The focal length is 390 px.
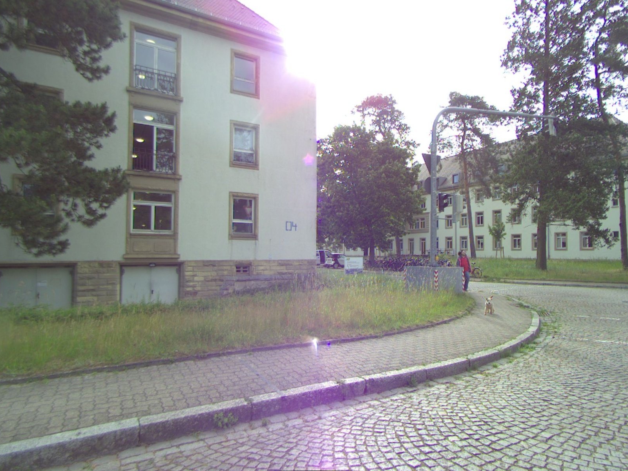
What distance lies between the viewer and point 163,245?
17512mm

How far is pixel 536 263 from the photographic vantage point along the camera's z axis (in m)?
26.5

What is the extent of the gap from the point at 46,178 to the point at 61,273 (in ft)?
20.9

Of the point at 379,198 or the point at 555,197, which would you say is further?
the point at 379,198

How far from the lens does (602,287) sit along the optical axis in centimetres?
1578

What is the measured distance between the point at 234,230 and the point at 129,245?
15.7ft

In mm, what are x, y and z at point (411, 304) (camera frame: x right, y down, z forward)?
(2279, 1536, 8943)

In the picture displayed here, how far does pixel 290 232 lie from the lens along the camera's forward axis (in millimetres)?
20680

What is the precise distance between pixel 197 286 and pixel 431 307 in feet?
40.3

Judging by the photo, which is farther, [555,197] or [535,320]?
[555,197]

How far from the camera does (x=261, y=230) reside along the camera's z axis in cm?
1989

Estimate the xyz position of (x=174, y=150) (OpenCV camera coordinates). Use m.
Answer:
(-6.37, -3.77, 17.85)

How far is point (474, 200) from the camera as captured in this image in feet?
194

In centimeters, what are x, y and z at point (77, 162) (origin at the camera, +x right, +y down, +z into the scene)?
(-819, -242, 1351)

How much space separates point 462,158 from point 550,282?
3023 centimetres

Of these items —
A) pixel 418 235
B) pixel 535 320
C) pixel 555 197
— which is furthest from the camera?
pixel 418 235

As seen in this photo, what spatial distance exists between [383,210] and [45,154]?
102 ft

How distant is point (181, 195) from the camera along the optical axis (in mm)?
17954

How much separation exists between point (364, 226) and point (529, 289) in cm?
2146

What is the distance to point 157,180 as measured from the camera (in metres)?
17.5

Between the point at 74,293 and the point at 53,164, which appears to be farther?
the point at 74,293

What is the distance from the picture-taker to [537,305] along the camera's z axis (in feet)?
39.0

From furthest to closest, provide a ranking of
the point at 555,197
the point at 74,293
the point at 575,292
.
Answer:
the point at 555,197 → the point at 74,293 → the point at 575,292
